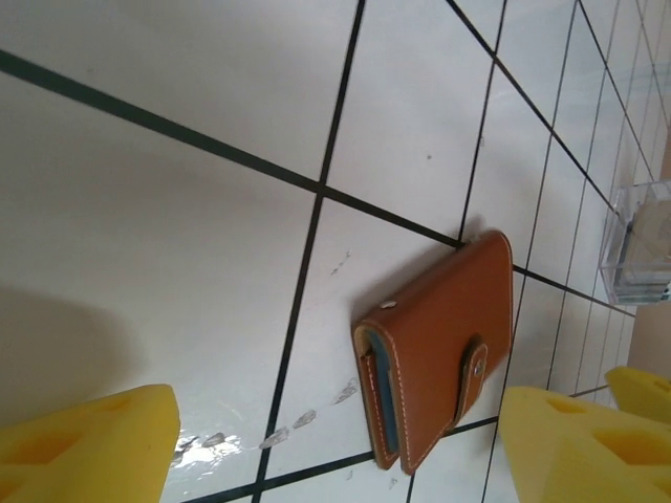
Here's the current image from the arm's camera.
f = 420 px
**is the credit card near (385, 400) nearer to camera compared to the point at (52, 374)**
No

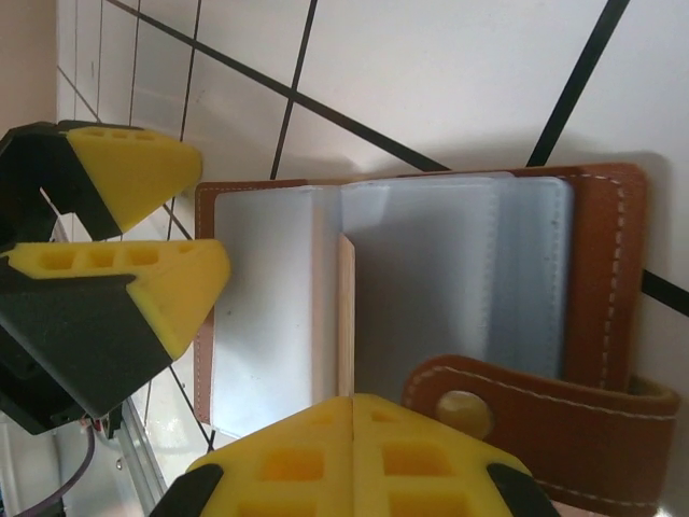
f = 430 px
**is the point at (235, 263) nearer to camera compared to the holder near (603, 248)**
No

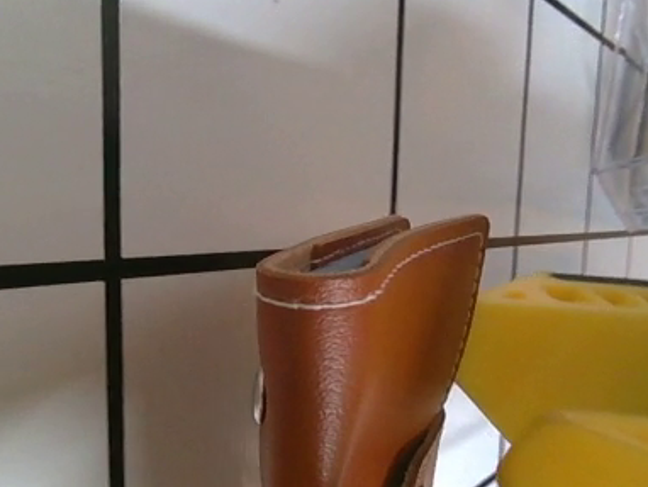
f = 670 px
**is the card holder near (365, 374) nearer to camera compared to the point at (24, 355)**
Yes

